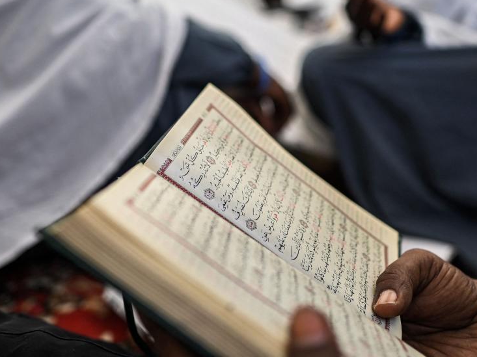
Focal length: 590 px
Prompt: Find the depth of the book page at pixel (276,199). Answer in centimetres. No need to be exact.
Response: roughly 34 cm

Prompt: State how much farther from the camera the spot at pixel (254,212) is than the spot at pixel (177,266). Answer in centimetres. No need to be exact.
Response: roughly 7 cm

Prompt: Please verify whether the lens is less than 60 cm from the spot at pixel (172,264). Reply YES or NO.
Response: YES

Prompt: Please report the distance between the lens and the spot at pixel (113,237). Answer in centimetres. No need to be exact.
Response: roughly 25 cm

Prompt: Estimate the distance that separates the book page at pixel (276,199) and the spot at pixel (254,212). Answer in centimetres. No need to be exact.
Response: roughly 2 cm

Prompt: Give the 3D distance separating the spot at pixel (113,237) and the spot at pixel (177,266). Answer in centimetres. No need to be exact.
Response: roughly 3 cm

